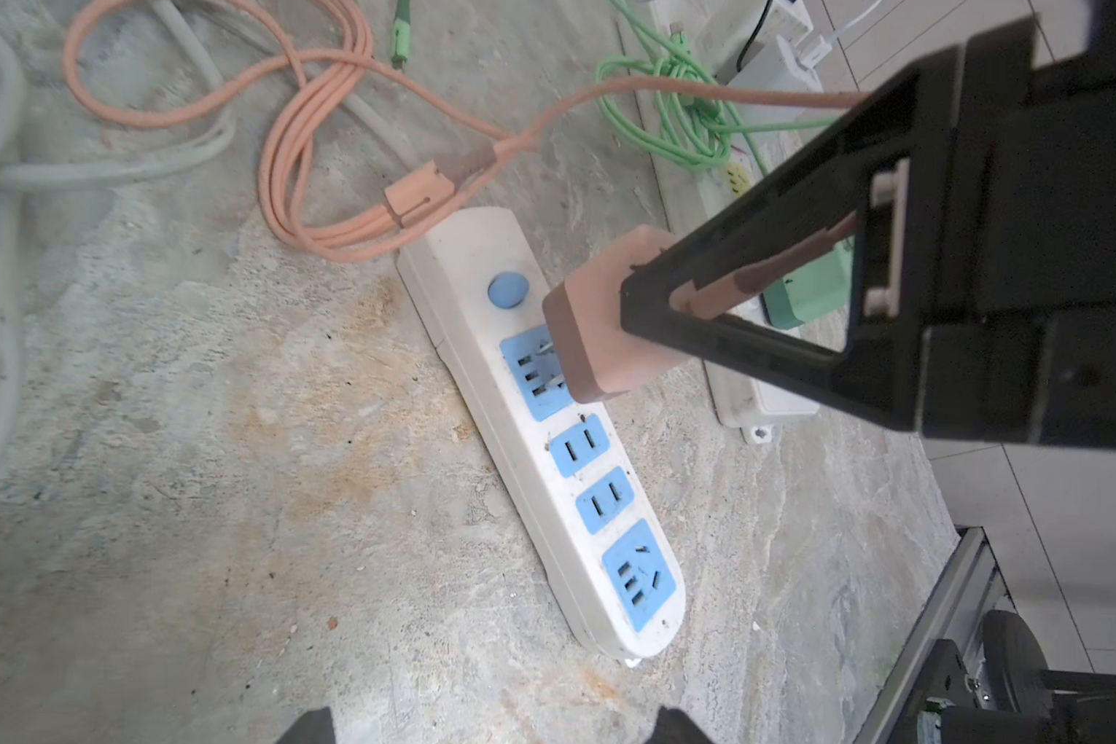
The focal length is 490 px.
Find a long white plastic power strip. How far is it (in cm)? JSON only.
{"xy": [525, 471], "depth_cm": 19.8}
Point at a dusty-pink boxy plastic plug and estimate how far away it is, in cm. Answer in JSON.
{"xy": [605, 325], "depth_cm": 17.6}
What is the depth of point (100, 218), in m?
0.150
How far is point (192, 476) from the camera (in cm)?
14.9
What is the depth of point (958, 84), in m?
0.091
